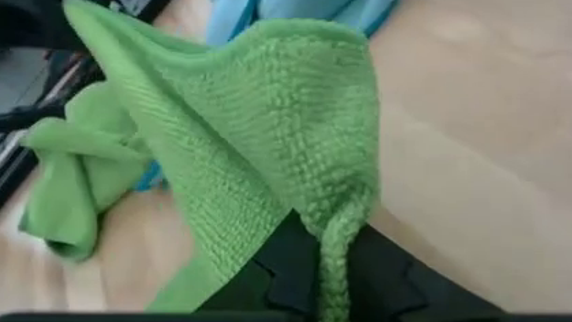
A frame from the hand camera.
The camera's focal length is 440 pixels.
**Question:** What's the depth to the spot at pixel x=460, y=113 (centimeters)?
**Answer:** Its depth is about 22.3 centimeters.

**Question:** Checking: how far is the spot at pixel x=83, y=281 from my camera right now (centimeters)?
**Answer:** Approximately 37.1 centimeters.

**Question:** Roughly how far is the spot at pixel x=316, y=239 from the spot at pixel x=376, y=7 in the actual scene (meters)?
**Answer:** Somewhere around 0.236 meters.

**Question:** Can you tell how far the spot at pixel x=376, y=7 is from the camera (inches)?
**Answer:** Estimated at 11.2 inches.

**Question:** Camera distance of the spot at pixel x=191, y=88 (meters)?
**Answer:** Maybe 0.131 meters.

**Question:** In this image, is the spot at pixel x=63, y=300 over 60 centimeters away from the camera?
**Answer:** nope

